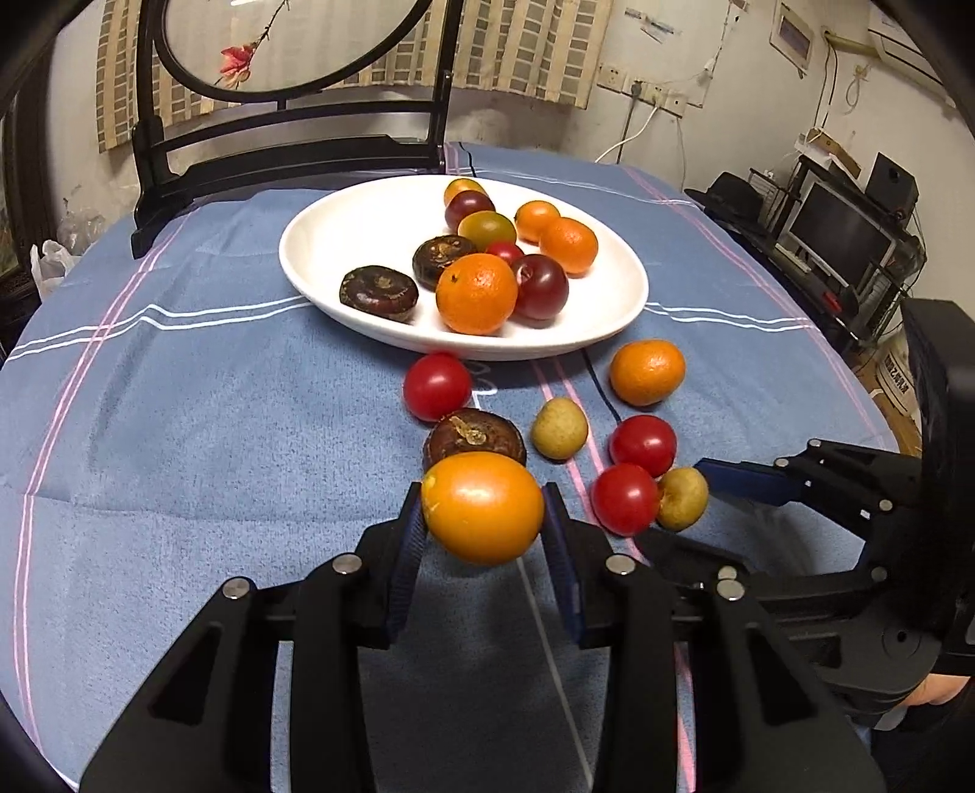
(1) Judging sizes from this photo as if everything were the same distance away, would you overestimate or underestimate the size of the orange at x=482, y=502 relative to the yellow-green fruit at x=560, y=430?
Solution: overestimate
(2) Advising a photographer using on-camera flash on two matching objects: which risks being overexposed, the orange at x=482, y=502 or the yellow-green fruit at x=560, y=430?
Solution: the orange
